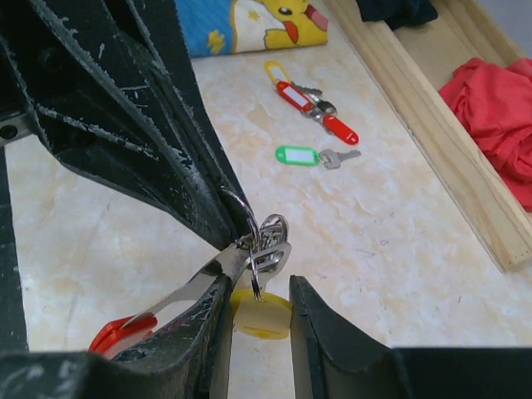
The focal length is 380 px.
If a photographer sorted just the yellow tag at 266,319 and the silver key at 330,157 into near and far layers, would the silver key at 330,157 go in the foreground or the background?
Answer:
the background
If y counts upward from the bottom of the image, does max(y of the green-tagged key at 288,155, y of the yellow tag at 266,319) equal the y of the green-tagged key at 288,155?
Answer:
yes
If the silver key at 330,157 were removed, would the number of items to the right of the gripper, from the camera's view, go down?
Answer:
yes
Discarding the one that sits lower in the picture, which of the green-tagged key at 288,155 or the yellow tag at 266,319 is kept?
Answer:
the green-tagged key
